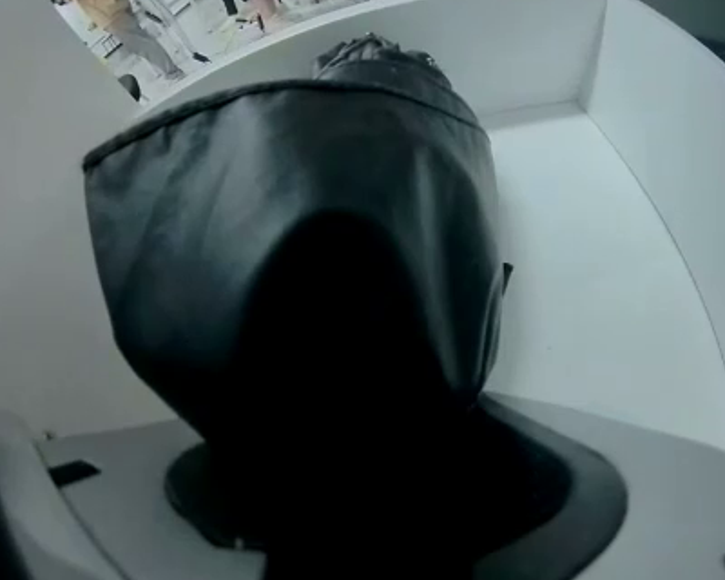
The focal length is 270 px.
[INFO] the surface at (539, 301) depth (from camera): 106 mm
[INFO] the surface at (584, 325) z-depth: 97 mm
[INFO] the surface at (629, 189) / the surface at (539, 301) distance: 89 mm
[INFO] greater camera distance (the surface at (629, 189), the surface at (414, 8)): The surface at (629, 189)
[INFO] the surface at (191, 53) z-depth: 2080 mm
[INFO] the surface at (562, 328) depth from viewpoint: 100 mm
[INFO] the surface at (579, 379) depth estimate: 92 mm
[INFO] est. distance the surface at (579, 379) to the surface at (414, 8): 176 mm
